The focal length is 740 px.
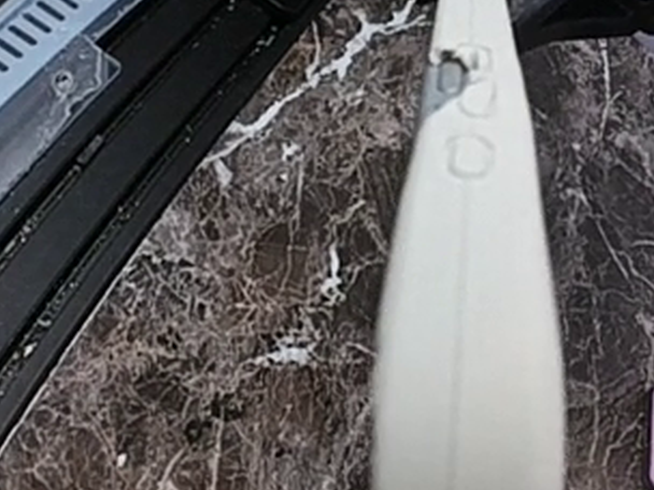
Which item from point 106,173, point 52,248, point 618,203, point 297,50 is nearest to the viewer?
point 52,248

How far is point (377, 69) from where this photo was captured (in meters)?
0.430

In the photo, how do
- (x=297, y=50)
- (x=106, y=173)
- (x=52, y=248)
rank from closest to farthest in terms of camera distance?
(x=52, y=248) → (x=106, y=173) → (x=297, y=50)

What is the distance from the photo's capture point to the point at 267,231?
35.1cm

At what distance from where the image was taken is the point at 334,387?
33.1 centimetres

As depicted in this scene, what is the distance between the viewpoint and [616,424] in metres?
0.391

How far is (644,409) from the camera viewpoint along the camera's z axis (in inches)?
15.90

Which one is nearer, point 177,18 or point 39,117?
point 39,117

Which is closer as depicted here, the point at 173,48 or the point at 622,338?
the point at 173,48

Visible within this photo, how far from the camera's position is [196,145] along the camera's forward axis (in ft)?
1.162

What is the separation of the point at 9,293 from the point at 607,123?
42.2 cm

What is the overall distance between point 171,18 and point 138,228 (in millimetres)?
125

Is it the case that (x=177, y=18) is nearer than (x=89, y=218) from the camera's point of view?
No

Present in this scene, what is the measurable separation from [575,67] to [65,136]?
1.246 feet

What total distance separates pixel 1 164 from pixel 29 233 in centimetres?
3.3

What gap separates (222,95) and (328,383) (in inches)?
6.12

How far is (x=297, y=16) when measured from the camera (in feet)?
1.376

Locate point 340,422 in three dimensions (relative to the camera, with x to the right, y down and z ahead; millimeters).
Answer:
(5, 79, 325)

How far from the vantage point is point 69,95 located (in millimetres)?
330

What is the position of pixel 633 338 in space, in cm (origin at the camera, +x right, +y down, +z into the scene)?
(18.7, 6.1, 42.6)

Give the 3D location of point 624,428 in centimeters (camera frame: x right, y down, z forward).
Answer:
(16.8, 11.0, 39.3)

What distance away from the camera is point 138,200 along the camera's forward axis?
331 millimetres

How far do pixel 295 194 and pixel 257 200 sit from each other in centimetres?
2.2
